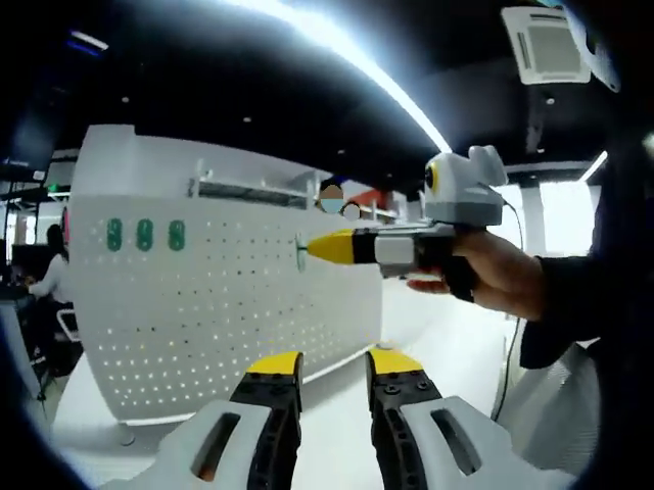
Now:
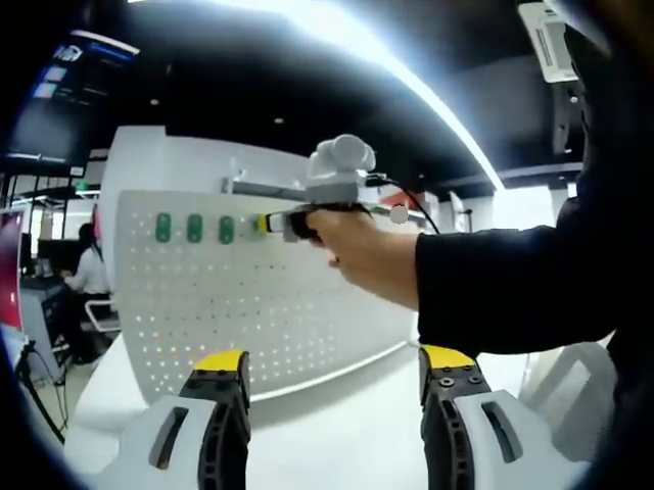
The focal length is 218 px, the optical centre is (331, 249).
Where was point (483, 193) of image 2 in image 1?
hidden
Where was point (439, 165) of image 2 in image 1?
[408, 165]
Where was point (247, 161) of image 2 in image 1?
[214, 161]
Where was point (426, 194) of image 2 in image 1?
[394, 193]
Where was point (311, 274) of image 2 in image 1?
[279, 278]
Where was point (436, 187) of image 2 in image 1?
[405, 186]
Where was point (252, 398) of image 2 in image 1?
hidden
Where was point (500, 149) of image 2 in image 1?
hidden
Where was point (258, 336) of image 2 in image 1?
[229, 344]
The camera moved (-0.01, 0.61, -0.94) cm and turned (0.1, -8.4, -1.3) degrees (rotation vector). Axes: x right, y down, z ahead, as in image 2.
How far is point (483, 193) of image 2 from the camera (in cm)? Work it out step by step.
Match in image 1: hidden, so can't triangulate
Depth by eye ≈ 440.6 cm
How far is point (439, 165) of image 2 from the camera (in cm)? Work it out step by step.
Match in image 1: (408, 165)
Lens distortion: too large to triangulate
Depth by eye ≈ 368.4 cm
